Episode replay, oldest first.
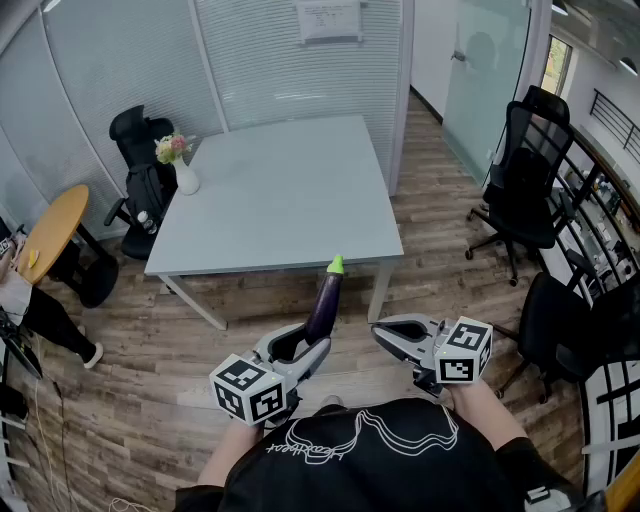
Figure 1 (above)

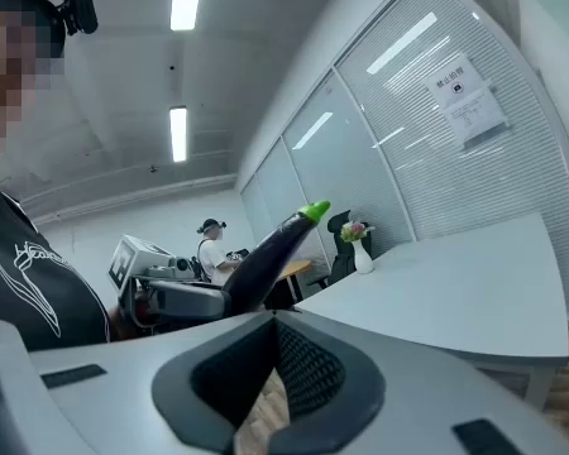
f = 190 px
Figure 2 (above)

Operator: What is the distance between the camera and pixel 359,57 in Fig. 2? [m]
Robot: 1.20
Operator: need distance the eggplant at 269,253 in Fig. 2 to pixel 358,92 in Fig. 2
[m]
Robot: 1.77
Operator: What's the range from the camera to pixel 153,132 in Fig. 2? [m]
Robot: 2.92
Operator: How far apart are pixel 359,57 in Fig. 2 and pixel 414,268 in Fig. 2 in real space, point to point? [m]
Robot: 1.65
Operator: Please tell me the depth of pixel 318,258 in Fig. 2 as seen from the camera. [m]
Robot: 2.41
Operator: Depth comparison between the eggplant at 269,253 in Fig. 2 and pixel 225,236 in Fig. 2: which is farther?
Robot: pixel 225,236 in Fig. 2
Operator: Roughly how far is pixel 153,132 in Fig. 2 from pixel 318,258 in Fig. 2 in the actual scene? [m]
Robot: 3.64
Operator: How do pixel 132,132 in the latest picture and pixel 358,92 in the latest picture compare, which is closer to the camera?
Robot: pixel 358,92 in the latest picture
